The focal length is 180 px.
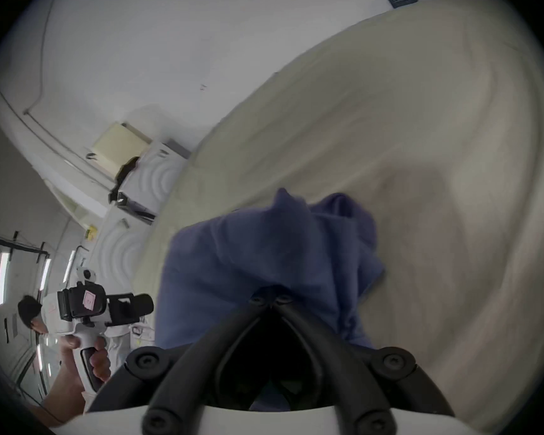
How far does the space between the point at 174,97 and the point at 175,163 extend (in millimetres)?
544

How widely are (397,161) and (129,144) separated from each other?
184.3 centimetres

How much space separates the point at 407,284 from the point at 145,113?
180.4cm

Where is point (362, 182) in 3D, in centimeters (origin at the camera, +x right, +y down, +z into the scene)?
(6.5, -2.5, 11.5)

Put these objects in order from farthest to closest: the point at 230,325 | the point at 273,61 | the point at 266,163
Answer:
the point at 273,61, the point at 266,163, the point at 230,325

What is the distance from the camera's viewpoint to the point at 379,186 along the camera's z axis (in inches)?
4.11

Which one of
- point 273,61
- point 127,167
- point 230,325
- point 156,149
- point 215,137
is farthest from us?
point 156,149

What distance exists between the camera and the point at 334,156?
0.485 ft

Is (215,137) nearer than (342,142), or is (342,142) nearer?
(342,142)

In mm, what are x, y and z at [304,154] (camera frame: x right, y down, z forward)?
(35, -67, 181)

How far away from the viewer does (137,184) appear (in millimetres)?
1037

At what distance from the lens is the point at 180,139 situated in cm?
135.8

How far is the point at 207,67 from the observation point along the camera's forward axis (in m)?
0.794

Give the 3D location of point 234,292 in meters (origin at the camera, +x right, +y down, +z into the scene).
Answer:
(-0.024, 0.048, 0.107)

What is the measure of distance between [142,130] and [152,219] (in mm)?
919

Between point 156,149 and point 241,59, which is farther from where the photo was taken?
point 156,149

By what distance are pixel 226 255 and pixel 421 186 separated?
5.13 inches

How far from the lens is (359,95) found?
0.517 feet

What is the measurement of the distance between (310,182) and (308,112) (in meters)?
0.130

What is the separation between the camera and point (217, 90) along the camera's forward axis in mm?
937

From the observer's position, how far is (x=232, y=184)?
0.279m

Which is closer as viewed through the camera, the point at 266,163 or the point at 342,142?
the point at 342,142

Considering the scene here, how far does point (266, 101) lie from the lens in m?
0.414
